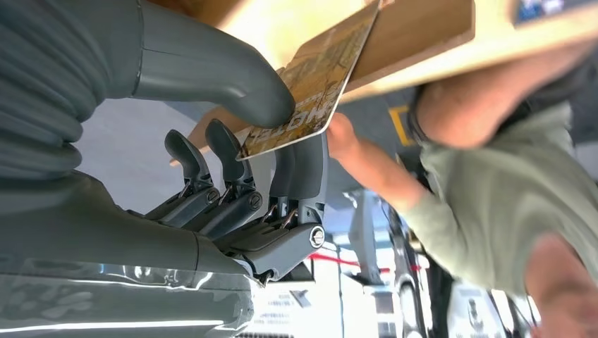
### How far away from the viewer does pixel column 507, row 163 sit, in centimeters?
Approximately 71 centimeters.

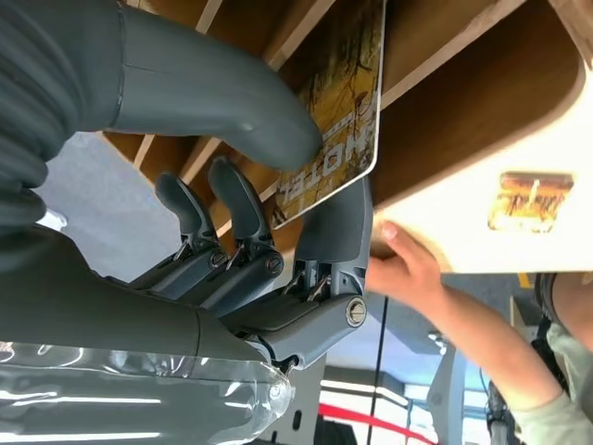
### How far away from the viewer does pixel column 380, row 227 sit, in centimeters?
Approximately 38 centimeters.

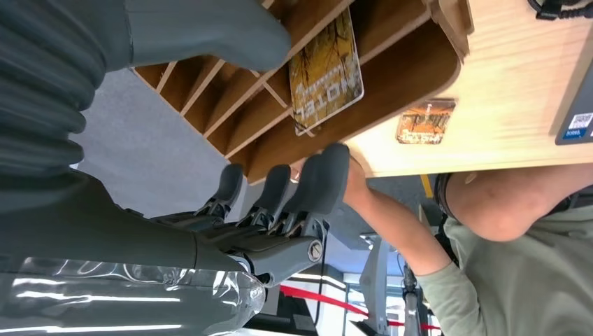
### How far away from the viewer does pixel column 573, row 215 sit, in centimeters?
Approximately 69 centimeters.

